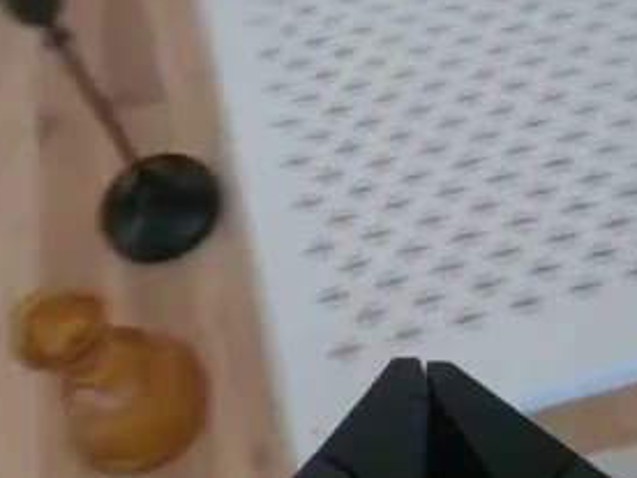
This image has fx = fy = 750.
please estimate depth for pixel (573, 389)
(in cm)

18.0

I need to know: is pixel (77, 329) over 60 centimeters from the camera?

no

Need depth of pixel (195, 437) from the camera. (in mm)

344

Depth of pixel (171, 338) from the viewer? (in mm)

358

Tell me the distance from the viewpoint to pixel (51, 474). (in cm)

34.9

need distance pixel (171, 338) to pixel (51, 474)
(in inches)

3.2

